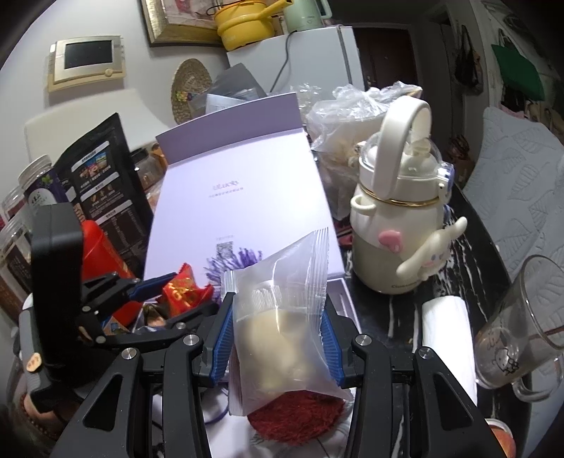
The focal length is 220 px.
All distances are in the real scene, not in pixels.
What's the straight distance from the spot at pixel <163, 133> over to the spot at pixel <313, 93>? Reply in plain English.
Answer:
They're about 39.2 cm apart.
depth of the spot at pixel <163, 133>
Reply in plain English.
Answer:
The spot at pixel <163, 133> sits about 26.9 cm away.
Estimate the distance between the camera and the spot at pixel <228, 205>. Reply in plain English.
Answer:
23.9 cm or so.
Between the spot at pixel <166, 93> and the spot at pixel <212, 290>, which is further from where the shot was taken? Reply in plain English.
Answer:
The spot at pixel <166, 93> is further away.
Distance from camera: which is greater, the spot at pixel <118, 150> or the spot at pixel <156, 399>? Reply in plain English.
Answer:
I'd go with the spot at pixel <118, 150>.
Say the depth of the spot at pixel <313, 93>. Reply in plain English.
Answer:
The spot at pixel <313, 93> sits about 46.1 cm away.
